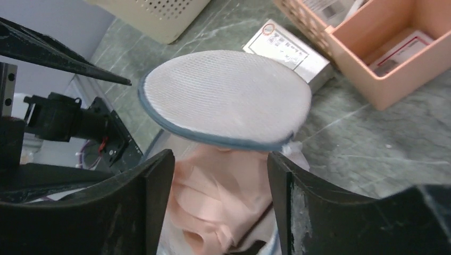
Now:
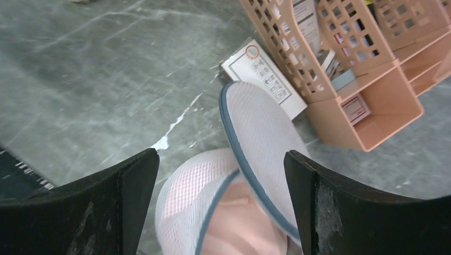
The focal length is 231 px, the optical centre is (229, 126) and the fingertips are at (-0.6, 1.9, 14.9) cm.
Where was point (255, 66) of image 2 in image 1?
[270, 40]
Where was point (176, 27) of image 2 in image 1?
[223, 37]
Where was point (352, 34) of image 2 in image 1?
out of view
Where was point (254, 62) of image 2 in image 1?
[270, 37]
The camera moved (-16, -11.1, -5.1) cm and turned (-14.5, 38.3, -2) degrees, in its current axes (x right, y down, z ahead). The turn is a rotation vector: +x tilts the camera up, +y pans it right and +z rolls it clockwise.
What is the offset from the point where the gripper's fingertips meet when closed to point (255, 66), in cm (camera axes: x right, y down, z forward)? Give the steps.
Match in image 1: (270, 40)
Lens distortion: small
Without the rotation = (270, 40) rotated by (14.5, -38.3, 2) degrees = (103, -55)
Parallax in x = 103 − 255 = -152 px
Pixels from centre = 103 − 229 = -126 px
Depth = (focal length × move right − pixels from centre × move ahead) ÷ parallax = (231 × (-16) − (-126) × (-5.1)) ÷ (-152) = (-3696 − 642.6) ÷ (-152) = -4338.6 ÷ (-152) = 28.5 cm
Right of the camera = (x − centre x) × depth ÷ focal length = (255 − 229) × 28.5 ÷ 231 = 3.2 cm
Down from the camera = (y − centre y) × depth ÷ focal length = (66 − 126) × 28.5 ÷ 231 = -7.4 cm
Offset = (right, down, depth) − fingertips = (3.2, -7.4, 28.5) − (-0.6, 1.9, 14.9) = (3.8, -9.3, 13.6) cm
Would closing now pinch that exact spot? no
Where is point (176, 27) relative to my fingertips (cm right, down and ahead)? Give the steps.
Match in image 1: (223, 37)
Lens distortion: small
Without the rotation = (223, 37) rotated by (14.5, -38.3, 2) degrees = (22, -91)
Parallax in x = 22 − 176 = -154 px
Pixels from centre = 22 − 229 = -207 px
Depth = (focal length × move right − pixels from centre × move ahead) ÷ parallax = (231 × (-16) − (-207) × (-5.1)) ÷ (-154) = (-3696 − 1055.7) ÷ (-154) = -4751.7 ÷ (-154) = 30.9 cm
Right of the camera = (x − centre x) × depth ÷ focal length = (176 − 229) × 30.9 ÷ 231 = -7.1 cm
Down from the camera = (y − centre y) × depth ÷ focal length = (27 − 126) × 30.9 ÷ 231 = -13.2 cm
Offset = (right, down, depth) − fingertips = (-7.1, -13.2, 30.9) − (-0.6, 1.9, 14.9) = (-6.5, -15.1, 16.0) cm
Would closing now pinch that exact spot? no
